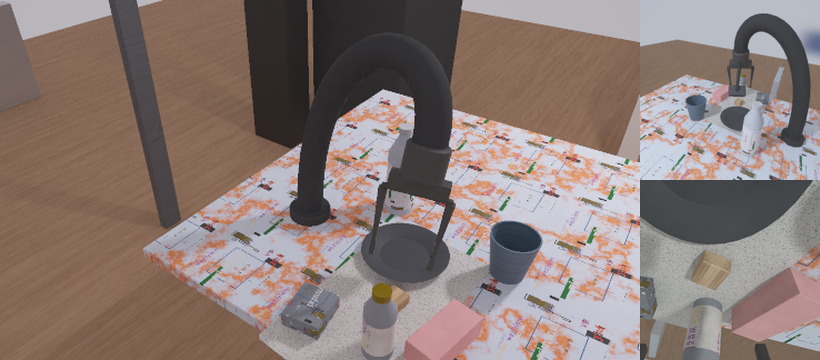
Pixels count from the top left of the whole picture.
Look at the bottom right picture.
[request] Break down the path from the hand to the block @ (711, 270) into its three gripper-frame parts.
[reply] You'd move 0.9 cm right, 3.3 cm up and 7.5 cm forward.
[request] Given the gripper's current pointing direction, how far ahead of the fingertips is the bottle?
[reply] Approximately 6.5 cm.
[request] Is the robot's tool lined up with the box @ (779, 306), allowing 5 cm of error?
[reply] No.
